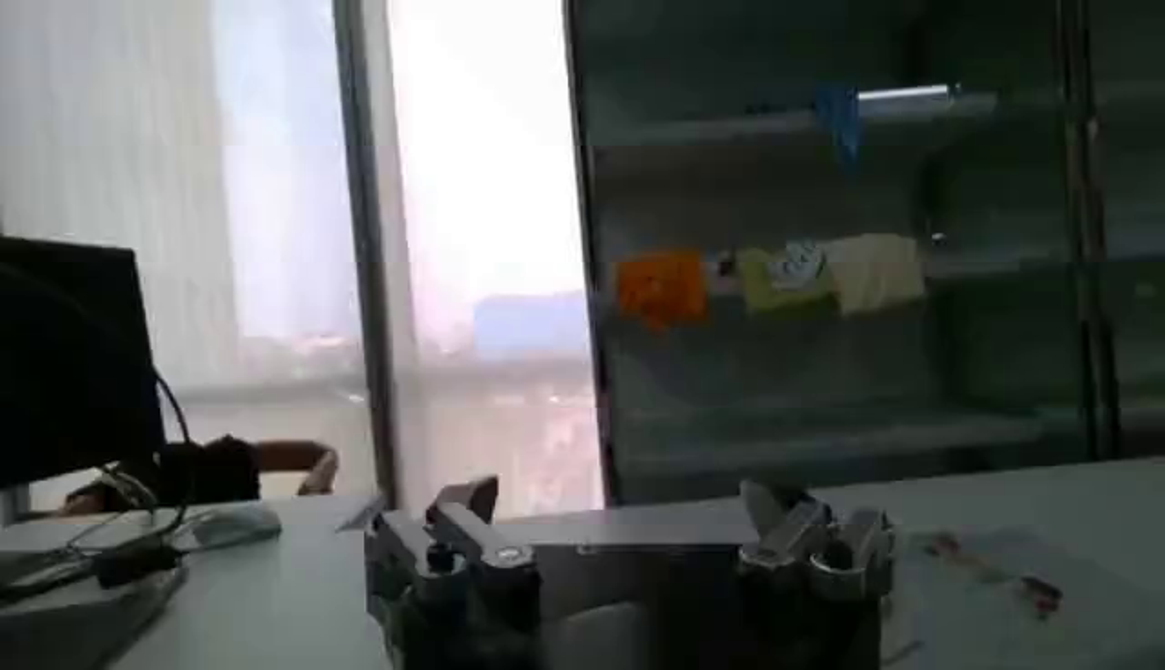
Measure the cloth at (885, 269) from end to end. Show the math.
True size ≈ 19.4 cm
Opposite edges: (832, 280), (919, 263)
Size in pixels = √((919 − 832)² + (280 − 263)²) = 89 px
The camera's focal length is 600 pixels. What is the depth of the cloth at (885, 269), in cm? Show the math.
Depth = focal length × true size / size in pixels = 600 × 19.4 / 89 = 130.8 cm
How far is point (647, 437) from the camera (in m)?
1.44
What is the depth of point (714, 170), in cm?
154.0
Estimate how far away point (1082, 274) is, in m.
1.16
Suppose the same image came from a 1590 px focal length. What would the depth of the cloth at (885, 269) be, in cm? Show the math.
Depth = focal length × true size / size in pixels = 1590 × 19.4 / 89 = 346.6 cm
